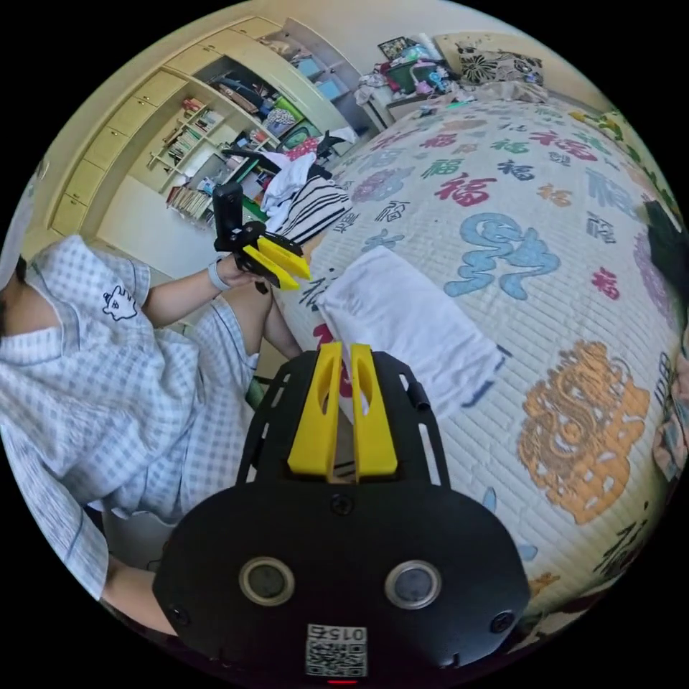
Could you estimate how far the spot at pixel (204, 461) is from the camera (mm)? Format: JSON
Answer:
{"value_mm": 215}
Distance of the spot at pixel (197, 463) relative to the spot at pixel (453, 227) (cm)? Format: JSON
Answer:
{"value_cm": 51.7}
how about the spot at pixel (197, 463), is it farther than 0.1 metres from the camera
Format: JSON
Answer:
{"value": true}
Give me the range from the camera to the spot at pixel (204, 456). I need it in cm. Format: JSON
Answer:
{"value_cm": 22.0}
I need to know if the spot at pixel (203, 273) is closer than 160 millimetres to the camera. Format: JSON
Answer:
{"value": false}
